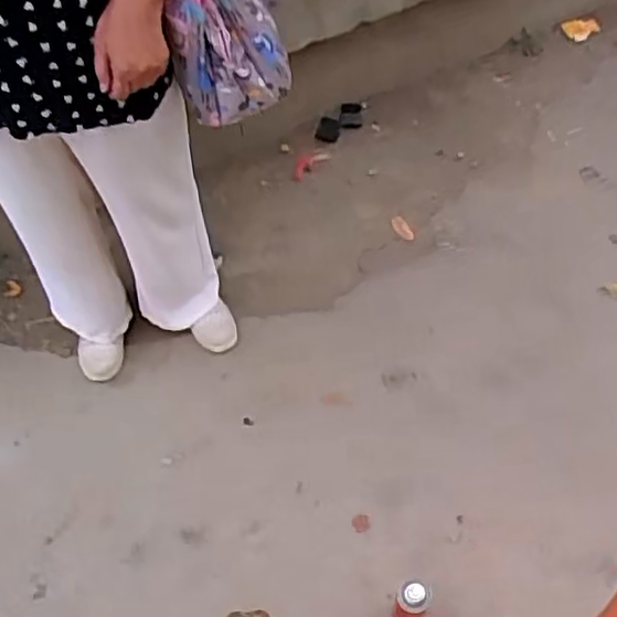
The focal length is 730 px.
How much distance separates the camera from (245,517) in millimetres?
1334

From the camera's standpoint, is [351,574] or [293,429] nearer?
[351,574]

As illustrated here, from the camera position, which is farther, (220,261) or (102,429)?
(220,261)

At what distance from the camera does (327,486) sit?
1361 mm

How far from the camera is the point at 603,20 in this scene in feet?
7.073

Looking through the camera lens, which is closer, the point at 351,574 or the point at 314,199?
the point at 351,574

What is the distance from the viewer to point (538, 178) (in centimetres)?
182.8

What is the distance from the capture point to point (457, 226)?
1759mm

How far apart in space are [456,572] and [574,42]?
5.000ft

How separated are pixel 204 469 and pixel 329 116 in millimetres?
923

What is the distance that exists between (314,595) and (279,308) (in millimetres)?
630

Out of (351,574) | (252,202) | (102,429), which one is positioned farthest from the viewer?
(252,202)

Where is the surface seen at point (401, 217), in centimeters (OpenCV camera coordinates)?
(21.6, -20.5, 172.6)

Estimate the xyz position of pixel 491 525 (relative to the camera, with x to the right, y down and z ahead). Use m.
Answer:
(0.345, 0.409, 1.323)

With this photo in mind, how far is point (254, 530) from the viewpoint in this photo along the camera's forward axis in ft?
4.327

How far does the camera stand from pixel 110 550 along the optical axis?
129.0 centimetres

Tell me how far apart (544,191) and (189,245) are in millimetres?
929

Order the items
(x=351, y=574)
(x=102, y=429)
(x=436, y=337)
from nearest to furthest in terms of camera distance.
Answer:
(x=351, y=574) → (x=102, y=429) → (x=436, y=337)

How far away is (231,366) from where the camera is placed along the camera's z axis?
4.883 feet

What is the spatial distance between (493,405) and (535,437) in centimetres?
10.6

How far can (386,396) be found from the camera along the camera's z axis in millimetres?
1478

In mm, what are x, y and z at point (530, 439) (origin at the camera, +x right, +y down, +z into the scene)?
(447, 264, 1432)

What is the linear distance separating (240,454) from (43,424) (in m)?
0.378
